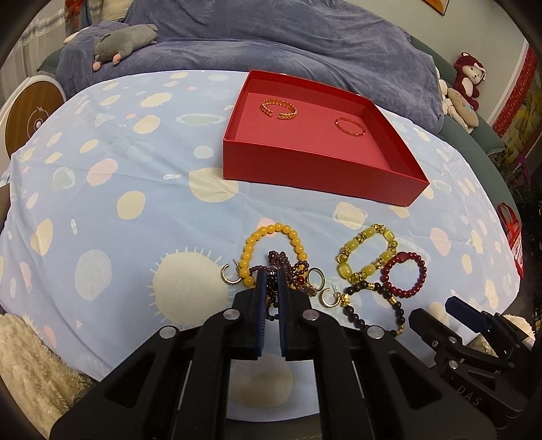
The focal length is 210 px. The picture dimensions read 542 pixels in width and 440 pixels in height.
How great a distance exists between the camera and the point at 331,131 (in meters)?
0.30

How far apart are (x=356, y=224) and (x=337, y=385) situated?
0.612ft

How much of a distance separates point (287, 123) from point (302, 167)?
0.14 metres

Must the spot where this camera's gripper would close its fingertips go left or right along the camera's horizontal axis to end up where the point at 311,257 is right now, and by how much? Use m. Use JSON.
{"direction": "right", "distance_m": 0.035}

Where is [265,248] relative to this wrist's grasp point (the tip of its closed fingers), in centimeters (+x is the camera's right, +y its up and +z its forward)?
(-0.5, 1.1, 4.4)

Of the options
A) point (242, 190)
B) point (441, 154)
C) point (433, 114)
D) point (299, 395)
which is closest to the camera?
point (299, 395)

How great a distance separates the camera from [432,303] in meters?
0.17

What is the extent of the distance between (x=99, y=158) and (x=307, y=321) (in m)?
0.29

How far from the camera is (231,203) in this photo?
0.19m

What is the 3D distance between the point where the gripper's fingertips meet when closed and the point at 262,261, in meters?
0.04

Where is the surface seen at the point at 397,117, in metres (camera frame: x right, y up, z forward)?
(0.345, 0.278, 0.444)

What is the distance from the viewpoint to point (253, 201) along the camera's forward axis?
0.20 meters

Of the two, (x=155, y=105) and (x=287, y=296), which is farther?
(x=155, y=105)

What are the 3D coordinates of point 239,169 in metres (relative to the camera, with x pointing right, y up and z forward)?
(-0.031, 0.048, 0.196)

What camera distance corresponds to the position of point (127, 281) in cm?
13.4

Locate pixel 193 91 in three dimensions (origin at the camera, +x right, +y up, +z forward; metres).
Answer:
(-0.145, 0.238, 0.316)

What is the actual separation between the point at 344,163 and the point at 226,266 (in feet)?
0.46

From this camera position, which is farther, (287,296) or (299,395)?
(299,395)

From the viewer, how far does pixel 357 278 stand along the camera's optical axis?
169mm

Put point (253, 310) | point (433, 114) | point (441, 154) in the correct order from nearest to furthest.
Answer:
1. point (253, 310)
2. point (441, 154)
3. point (433, 114)

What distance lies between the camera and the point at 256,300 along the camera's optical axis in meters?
0.08

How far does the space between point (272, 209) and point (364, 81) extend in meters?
1.00

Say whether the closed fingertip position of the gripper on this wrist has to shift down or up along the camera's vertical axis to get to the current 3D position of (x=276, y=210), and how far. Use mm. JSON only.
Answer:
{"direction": "up", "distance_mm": 43}

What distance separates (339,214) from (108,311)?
235 mm

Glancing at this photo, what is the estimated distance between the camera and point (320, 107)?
0.35m

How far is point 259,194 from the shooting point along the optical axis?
0.20 meters

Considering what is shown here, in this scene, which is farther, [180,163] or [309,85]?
[309,85]
